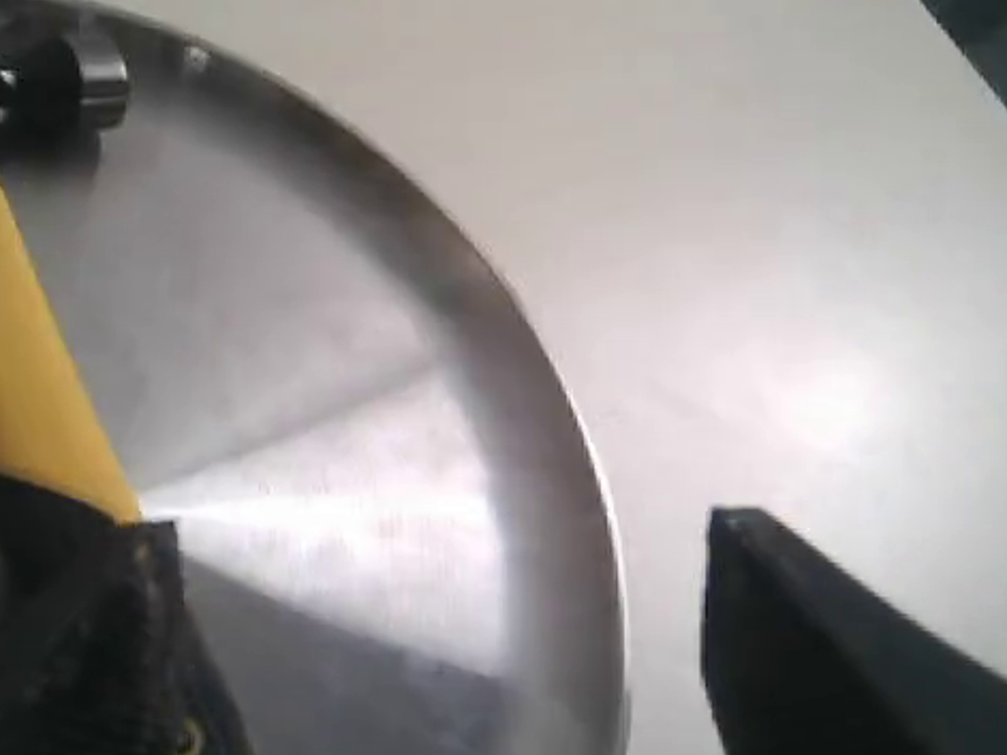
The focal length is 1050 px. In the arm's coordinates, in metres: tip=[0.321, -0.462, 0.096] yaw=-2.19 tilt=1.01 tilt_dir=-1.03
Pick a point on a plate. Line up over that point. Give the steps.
Plate: pixel (328, 390)
Where the gripper would land: (128, 721)
Offset right in the image ≈ 0.037 m
Offset up in the image ≈ 0.078 m
Image right, in the arm's axes = (cos(yaw), sin(yaw)) = (cos(-2.19), sin(-2.19)) = (-0.580, -0.814)
Image up, in the arm's axes = (-sin(yaw), cos(yaw)) = (0.814, -0.580)
Move = offset right × image right + offset up × image up = 0.037 × (-0.580, -0.814) + 0.078 × (0.814, -0.580) = (0.042, -0.075) m
Target = tip + move = (0.321, -0.462) + (0.042, -0.075) = (0.363, -0.537) m
Distance to move = √(0.042² + (-0.075)²) = 0.086 m
Lined up before moving (within 0.02 m)? 0.086 ≥ 0.02, so no
